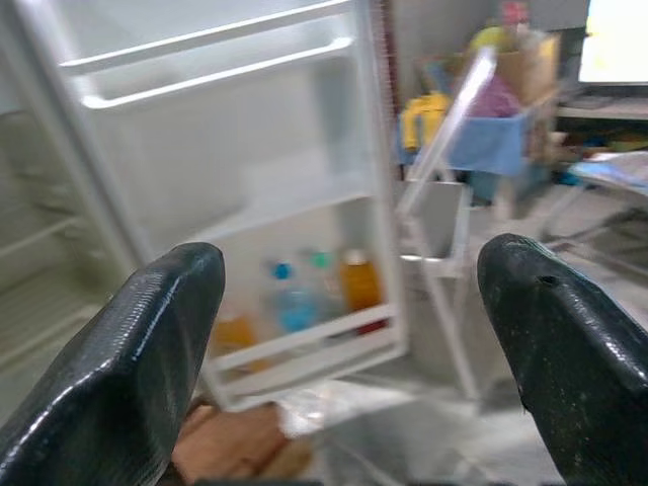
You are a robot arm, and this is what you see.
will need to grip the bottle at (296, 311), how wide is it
Best guess: 62mm.
